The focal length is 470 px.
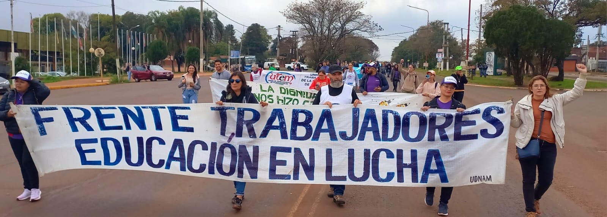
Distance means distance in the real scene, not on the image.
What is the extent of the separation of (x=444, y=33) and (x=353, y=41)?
1983 cm

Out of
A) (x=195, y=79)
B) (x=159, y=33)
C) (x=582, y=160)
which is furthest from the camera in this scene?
(x=159, y=33)

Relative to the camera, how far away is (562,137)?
452 cm

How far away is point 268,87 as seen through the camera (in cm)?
1170

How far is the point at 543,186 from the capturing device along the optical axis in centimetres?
486

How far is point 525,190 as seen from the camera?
15.7 feet

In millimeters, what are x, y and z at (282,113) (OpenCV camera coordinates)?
(-235, 51, 5211)

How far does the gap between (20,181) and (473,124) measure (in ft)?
19.0

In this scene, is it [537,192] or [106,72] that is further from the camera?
[106,72]

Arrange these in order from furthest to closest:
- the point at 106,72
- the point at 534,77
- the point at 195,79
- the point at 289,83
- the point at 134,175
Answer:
the point at 106,72
the point at 289,83
the point at 195,79
the point at 134,175
the point at 534,77

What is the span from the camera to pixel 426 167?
16.5 ft

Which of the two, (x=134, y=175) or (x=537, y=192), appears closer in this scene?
(x=537, y=192)

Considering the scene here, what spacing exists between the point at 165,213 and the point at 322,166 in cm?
177

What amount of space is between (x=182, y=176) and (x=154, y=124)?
1.66m

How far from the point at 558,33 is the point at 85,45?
148 feet

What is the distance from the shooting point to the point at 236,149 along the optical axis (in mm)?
5172

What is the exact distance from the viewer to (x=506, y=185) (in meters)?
6.40

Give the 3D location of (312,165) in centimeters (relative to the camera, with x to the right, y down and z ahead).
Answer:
(10, 63, 511)

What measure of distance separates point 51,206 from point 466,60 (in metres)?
38.2

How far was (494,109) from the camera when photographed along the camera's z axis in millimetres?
5051

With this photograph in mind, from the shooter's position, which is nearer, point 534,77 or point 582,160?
point 534,77

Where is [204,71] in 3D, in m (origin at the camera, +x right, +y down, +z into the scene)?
(-14.56, -5.40, 68.50)

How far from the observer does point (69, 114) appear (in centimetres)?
533
